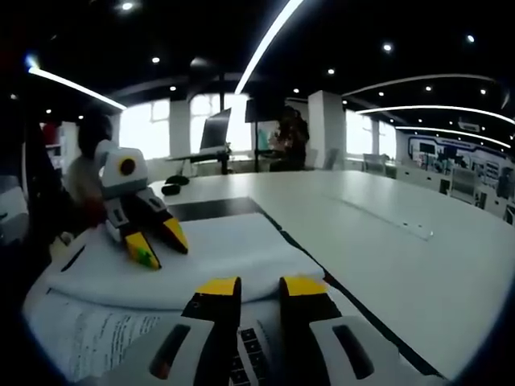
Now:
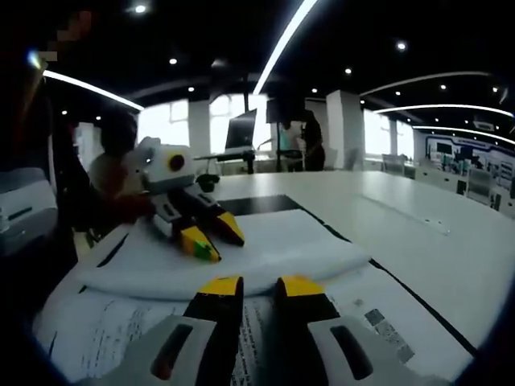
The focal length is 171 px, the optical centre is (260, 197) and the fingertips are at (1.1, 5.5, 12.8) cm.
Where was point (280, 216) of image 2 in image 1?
[237, 221]
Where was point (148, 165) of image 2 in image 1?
[102, 169]
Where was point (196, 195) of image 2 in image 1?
[148, 199]
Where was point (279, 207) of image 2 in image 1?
[240, 211]
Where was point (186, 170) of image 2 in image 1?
[137, 175]
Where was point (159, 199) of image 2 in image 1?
[112, 203]
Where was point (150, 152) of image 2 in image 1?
[104, 156]
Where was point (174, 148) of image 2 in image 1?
[127, 151]
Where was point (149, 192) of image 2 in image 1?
[102, 197]
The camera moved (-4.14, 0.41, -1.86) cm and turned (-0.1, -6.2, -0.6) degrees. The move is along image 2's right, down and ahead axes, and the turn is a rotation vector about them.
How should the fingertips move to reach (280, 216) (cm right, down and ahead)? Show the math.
Same point in image 1: (237, 221)
Lens distortion: small
Corrected for the turn = (237, 221) rotated by (0.1, 6.2, 0.6) degrees = (255, 220)
Parallax in x = 255 - 280 = -25 px
Pixels from centre = 255 - 260 = -5 px
Depth = (focal length * move right - pixels from centre * move ahead) / parallax = (171 * (-4.14) - (-5) * (-1.86)) / (-25) = (-707.94 - 9.3) / (-25) = -717.24 / (-25) = 28.7 cm
Right of the camera = (x - centre x) * depth / focal length = (280 - 260) * 28.7 / 171 = 3.4 cm
Down from the camera = (y - centre y) * depth / focal length = (216 - 197) * 28.7 / 171 = 3.2 cm
Offset = (right, down, depth) - fingertips = (3.4, 3.2, 28.7) - (1.1, 5.5, 12.8) = (2.3, -2.3, 15.9) cm
Between the fingers? no
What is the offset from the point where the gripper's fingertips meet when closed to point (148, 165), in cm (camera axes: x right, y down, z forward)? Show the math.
Same point in image 1: (102, 169)
Lens distortion: too large to triangulate
Depth by eye ~ 20.0 cm
Right of the camera ~ -15.8 cm
Down from the camera ~ -4.6 cm
Offset = (right, down, depth) - fingertips = (-15.8, -4.6, 20.0) - (1.1, 5.5, 12.8) = (-16.9, -10.1, 7.2) cm
Between the fingers? no
